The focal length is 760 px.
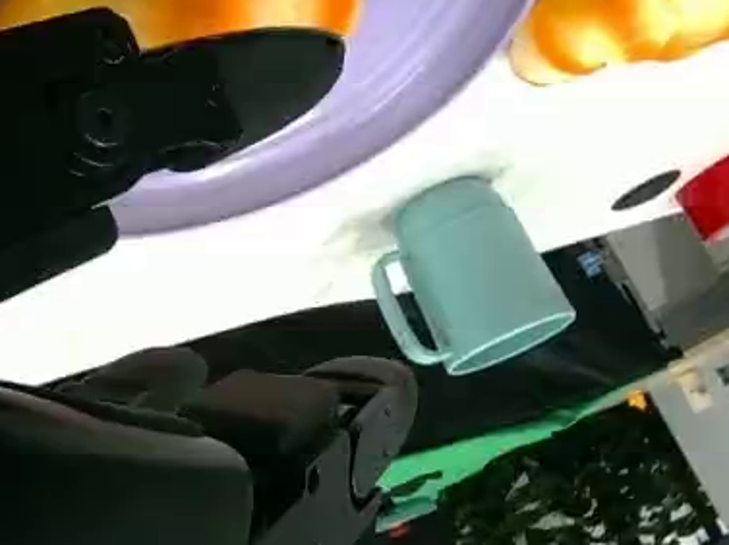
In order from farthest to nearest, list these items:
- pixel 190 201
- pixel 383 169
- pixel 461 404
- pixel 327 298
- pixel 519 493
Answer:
pixel 519 493, pixel 461 404, pixel 327 298, pixel 383 169, pixel 190 201

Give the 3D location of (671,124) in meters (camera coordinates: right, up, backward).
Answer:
(0.195, 0.095, -0.513)

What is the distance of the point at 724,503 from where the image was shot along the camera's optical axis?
2.506 m

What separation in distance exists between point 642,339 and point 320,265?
2.410 ft

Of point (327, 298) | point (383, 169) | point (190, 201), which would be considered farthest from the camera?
point (327, 298)

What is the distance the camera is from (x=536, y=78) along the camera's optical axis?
1.056 ft

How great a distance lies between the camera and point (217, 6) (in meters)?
0.162

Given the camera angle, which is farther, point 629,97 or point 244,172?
point 629,97

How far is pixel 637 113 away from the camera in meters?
0.468

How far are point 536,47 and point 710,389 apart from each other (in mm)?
2397

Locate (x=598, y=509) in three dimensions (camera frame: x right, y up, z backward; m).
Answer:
(1.238, -1.274, -4.231)

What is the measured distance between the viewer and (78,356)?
0.447m

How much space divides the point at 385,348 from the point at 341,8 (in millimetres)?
729

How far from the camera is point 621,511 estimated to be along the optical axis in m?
4.234

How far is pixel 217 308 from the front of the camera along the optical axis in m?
0.470

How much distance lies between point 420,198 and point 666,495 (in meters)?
4.353

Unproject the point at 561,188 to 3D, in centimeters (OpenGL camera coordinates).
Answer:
(13.3, 5.8, -53.9)

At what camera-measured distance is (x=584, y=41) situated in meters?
0.287

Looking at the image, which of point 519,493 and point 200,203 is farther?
point 519,493

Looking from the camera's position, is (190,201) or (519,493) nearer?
(190,201)

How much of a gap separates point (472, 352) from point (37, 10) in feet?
0.976

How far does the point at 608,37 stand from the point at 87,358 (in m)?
0.340

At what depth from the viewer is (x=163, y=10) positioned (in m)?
0.158
